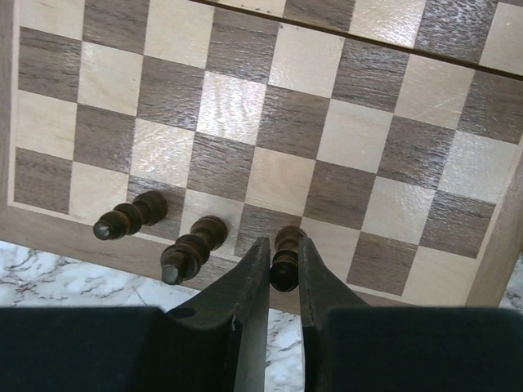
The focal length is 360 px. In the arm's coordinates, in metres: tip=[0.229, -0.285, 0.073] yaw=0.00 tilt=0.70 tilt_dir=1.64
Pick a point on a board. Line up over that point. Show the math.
Board: pixel (288, 124)
Going straight down, the gripper lands at: (291, 225)
Offset right in the image: about -0.002 m
Offset up in the image: about 0.050 m
Image right, in the arm's axes = (cos(yaw), sin(yaw)) = (cos(0.00), sin(0.00)) = (1.000, 0.000)
Image up, in the arm's axes = (-sin(yaw), cos(yaw)) = (0.000, 1.000)
Move = offset right * image right + offset up * image up = -0.002 * (1.000, 0.000) + 0.050 * (0.000, 1.000) = (-0.002, 0.050) m
Goal = tip + move = (0.229, -0.285) + (-0.002, 0.050) = (0.227, -0.235) m
Length of the move = sqrt((-0.002)^2 + 0.050^2) = 0.050 m
Lined up before moving (within 0.02 m)? 0.050 >= 0.02, so no
